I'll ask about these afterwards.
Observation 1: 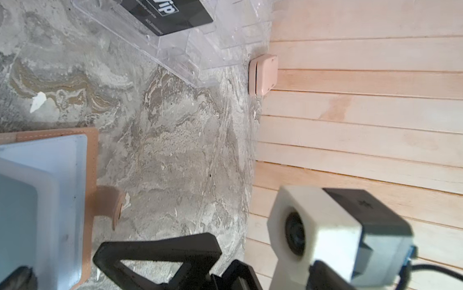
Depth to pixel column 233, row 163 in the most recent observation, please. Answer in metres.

0.529 m

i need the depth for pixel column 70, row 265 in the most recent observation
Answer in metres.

0.171 m

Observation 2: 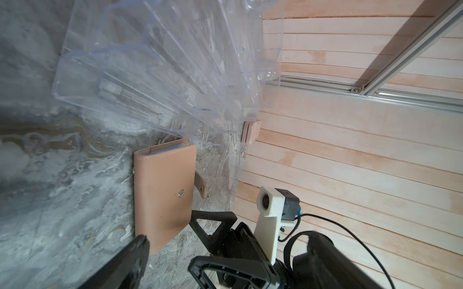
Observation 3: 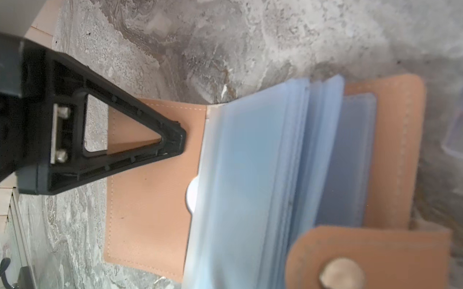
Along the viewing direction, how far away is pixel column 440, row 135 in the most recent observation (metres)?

0.091 m

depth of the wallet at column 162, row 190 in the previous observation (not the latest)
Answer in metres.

0.164 m

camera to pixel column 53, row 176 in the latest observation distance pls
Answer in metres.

0.110 m

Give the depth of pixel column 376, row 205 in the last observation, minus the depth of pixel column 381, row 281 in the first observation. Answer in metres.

-0.050 m

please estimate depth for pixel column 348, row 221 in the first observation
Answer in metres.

0.132 m

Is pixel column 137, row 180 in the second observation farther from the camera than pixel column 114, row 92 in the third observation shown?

yes

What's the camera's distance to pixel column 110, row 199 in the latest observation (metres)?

0.138 m

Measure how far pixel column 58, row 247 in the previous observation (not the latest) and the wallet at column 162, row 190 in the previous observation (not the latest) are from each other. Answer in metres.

0.077 m

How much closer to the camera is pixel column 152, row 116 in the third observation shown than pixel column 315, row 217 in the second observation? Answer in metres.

0.511 m

